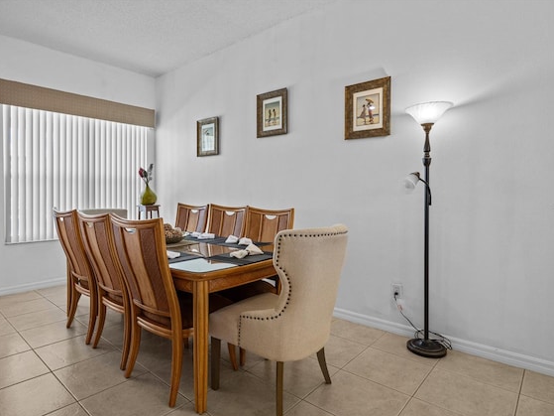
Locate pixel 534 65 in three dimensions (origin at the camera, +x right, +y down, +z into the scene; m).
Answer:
(1.61, -0.89, 2.17)

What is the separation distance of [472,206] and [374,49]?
1.47 metres

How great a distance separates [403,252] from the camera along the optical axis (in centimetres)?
273

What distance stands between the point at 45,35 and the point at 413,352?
4625mm

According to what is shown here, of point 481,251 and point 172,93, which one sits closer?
point 481,251

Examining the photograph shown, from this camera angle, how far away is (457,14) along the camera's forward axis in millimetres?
2425

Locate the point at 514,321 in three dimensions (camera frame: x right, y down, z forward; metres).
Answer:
(1.55, 0.74, 2.26)

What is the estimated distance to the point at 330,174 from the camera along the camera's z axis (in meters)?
3.13

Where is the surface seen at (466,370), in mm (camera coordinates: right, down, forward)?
(1190, 1023, 2175)

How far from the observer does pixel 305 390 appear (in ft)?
6.29

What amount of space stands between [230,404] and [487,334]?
1777 millimetres

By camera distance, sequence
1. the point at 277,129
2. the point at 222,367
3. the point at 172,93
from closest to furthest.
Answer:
the point at 222,367 < the point at 277,129 < the point at 172,93

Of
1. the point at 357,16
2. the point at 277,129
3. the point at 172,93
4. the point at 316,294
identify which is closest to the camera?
the point at 316,294

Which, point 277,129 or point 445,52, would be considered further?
point 277,129

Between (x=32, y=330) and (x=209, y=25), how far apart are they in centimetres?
319

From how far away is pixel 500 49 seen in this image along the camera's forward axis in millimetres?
2276

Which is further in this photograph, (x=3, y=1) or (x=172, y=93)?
(x=172, y=93)

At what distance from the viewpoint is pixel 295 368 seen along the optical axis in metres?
2.16

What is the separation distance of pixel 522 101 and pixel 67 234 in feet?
10.7

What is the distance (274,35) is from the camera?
3.51 metres

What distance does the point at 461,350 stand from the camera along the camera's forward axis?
244 centimetres

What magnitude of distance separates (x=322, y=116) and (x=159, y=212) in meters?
2.82

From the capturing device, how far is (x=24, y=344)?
2.44 meters
